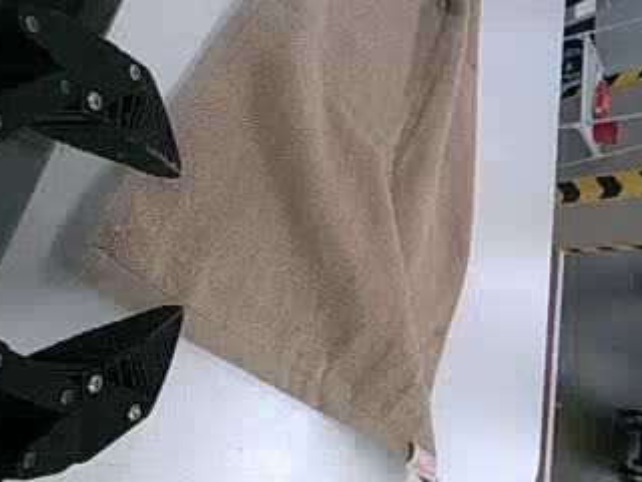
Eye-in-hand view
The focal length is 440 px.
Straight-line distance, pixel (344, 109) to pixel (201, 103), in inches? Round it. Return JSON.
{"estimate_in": 5}
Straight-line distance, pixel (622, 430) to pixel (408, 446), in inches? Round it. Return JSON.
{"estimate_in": 186}
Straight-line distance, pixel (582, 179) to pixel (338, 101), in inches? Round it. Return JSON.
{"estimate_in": 90}
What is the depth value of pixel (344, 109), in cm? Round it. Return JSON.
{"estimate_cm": 34}
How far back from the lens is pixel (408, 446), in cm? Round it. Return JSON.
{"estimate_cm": 35}
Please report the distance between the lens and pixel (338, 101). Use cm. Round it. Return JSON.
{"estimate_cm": 34}
